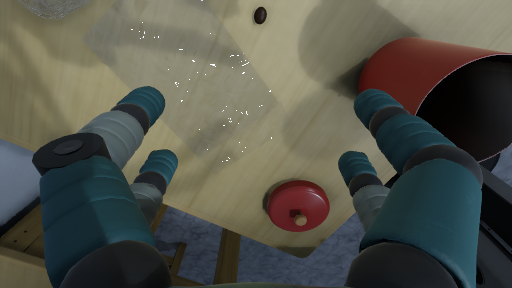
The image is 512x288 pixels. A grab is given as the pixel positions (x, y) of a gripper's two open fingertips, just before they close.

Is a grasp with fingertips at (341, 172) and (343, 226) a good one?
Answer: No

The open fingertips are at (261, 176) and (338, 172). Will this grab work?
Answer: No

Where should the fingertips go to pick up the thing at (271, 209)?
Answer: [[263, 212], [334, 201]]

